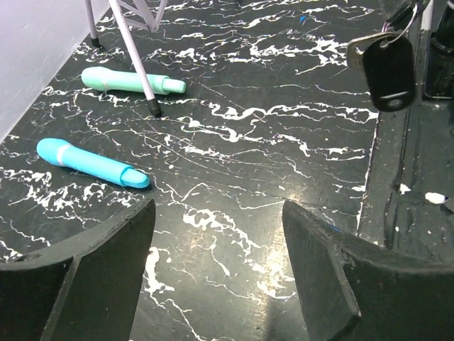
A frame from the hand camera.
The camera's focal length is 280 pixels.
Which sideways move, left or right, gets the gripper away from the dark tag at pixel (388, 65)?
left
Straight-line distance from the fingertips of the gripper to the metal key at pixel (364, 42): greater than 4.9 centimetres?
yes
